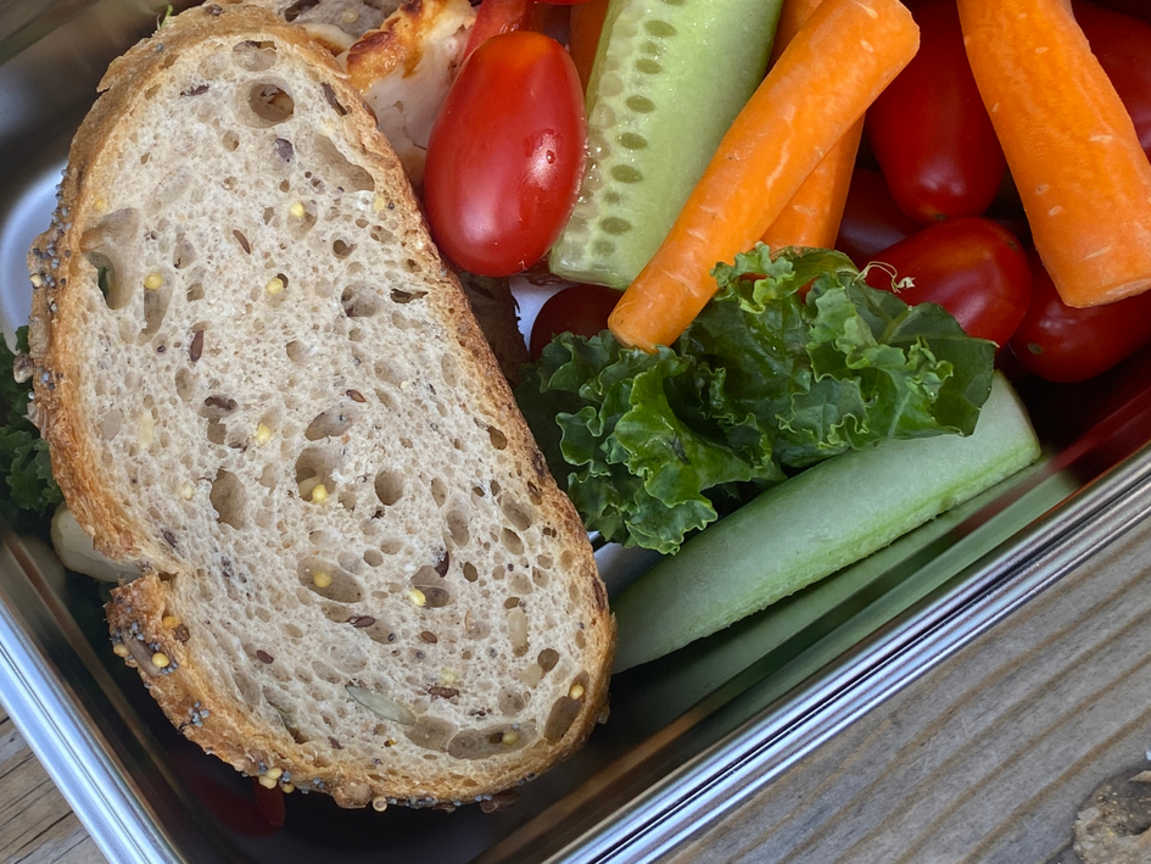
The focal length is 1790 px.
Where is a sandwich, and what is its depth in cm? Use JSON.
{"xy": [303, 423], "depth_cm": 25.4}
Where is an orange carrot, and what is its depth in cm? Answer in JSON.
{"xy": [1060, 117], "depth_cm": 25.0}
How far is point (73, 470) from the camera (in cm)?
25.6
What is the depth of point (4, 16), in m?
0.254
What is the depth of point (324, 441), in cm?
25.4
